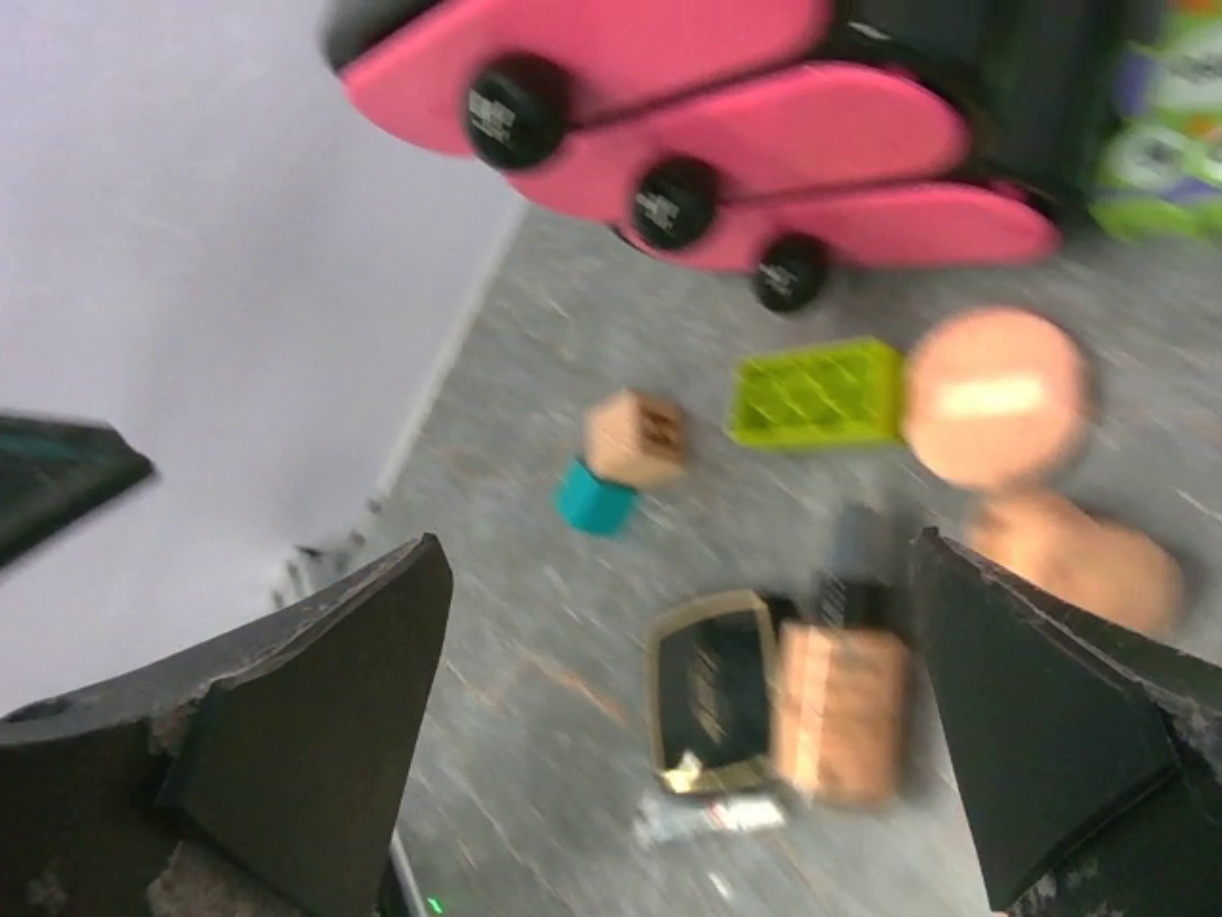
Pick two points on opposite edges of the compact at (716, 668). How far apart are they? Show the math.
Actual span ≈ 7.3 cm
Edge pixels: (697, 796), (728, 590)
Apparent span = √((728 - 697)² + (796 - 590)²) = 208 px
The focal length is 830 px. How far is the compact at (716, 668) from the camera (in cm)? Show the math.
Distance = focal length × actual span / apparent span = 830 × 7.3 / 208 = 29.1 cm
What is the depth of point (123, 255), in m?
0.496
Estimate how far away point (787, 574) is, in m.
0.309
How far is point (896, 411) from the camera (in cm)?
27.7
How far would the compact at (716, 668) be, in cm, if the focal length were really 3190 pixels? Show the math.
Distance = focal length × actual span / apparent span = 3190 × 7.3 / 208 = 112.0 cm
